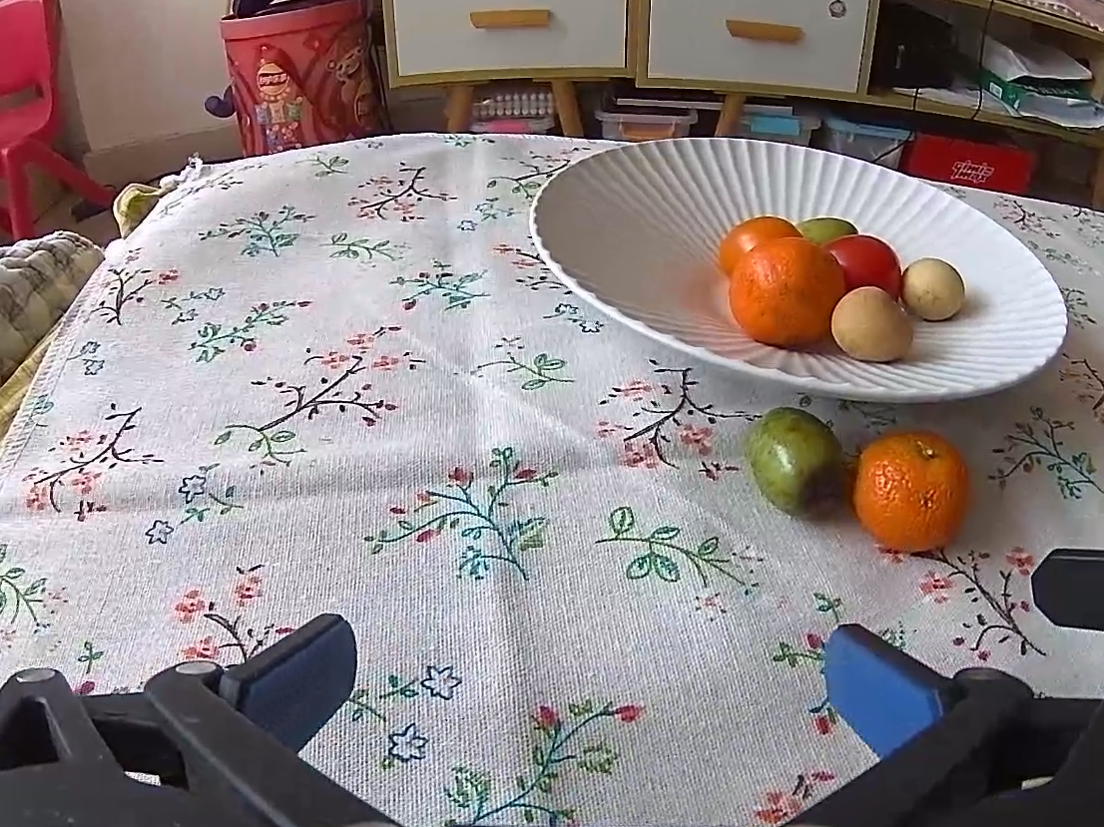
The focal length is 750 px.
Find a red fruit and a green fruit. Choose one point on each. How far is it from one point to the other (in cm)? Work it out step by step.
Red fruit: pixel (865, 260), depth ≈ 26.2 cm
Green fruit: pixel (794, 454), depth ≈ 20.2 cm
Offset in the image plane ≈ 8.7 cm
Depth offset = 26.2 - 20.2 = 6.0 cm
Total distance = √(offset in the image plane² + depth offset²) = √(8.7² + 6.0²) = 10.6 cm
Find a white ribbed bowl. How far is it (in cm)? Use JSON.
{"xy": [633, 224], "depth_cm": 29.6}
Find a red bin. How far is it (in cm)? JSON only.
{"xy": [300, 67], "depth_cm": 99.0}
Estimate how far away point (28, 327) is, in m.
0.281
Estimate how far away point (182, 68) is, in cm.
117.4
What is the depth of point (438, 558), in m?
0.195
